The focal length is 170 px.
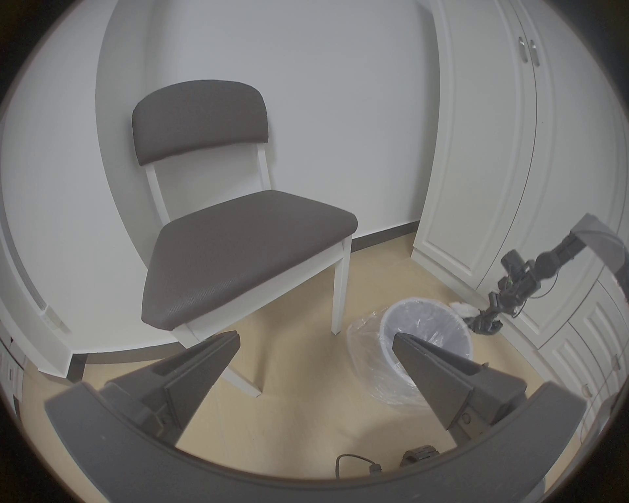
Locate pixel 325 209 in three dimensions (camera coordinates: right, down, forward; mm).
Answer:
(23, -92, 354)

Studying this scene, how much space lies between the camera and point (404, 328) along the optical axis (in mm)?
391

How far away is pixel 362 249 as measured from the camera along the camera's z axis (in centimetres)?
100.5

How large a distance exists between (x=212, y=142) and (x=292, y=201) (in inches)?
11.36

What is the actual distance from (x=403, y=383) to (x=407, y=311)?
0.612 feet

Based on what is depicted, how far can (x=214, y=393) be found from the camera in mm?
384

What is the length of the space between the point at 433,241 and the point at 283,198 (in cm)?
73.8

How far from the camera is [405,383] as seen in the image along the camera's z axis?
24.0 cm

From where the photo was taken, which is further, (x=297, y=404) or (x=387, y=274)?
(x=387, y=274)

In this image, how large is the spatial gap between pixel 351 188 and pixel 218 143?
58.0cm

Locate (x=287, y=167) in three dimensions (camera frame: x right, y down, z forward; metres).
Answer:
(-0.102, -0.321, 0.596)

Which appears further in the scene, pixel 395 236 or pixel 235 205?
pixel 395 236

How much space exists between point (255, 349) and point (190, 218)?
18.32 inches

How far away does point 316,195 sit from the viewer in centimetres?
70.9

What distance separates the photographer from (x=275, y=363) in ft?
1.584

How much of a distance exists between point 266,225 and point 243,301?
143mm

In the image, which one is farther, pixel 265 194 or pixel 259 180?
pixel 259 180

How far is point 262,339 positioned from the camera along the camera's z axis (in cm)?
55.6

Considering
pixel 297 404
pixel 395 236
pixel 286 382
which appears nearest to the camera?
pixel 297 404

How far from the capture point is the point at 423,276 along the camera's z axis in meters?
0.791

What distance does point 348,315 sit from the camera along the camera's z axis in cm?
63.9

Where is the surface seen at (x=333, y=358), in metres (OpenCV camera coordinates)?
(0.062, 0.346, 0.496)

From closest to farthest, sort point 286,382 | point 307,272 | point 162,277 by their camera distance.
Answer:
point 162,277, point 307,272, point 286,382
